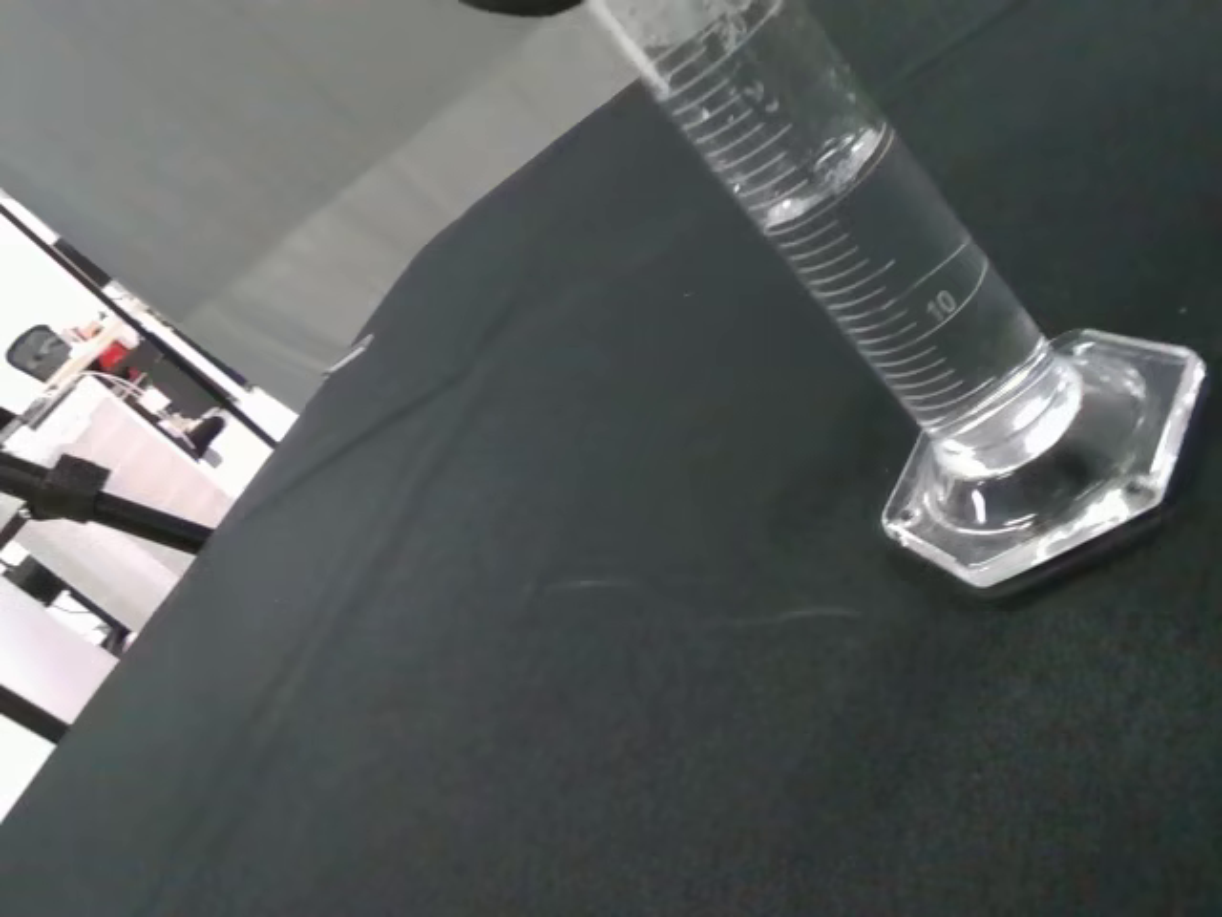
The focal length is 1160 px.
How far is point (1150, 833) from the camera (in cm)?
15.4
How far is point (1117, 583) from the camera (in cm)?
18.8
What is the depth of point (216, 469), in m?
3.067
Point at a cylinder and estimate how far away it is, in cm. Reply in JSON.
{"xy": [749, 75], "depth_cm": 17.6}
